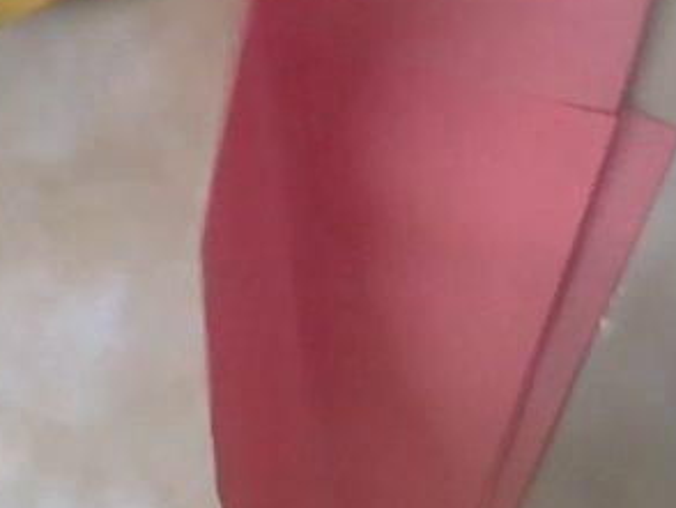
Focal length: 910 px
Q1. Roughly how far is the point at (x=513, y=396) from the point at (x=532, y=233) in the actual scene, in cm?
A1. 1.6 cm.

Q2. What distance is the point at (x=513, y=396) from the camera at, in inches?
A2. 3.5 in.

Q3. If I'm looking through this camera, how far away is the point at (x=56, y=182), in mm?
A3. 113 mm.

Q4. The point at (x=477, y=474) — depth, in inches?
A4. 3.5 in.

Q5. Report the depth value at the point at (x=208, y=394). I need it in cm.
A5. 10.2 cm.

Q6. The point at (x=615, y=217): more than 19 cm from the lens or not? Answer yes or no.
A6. No.

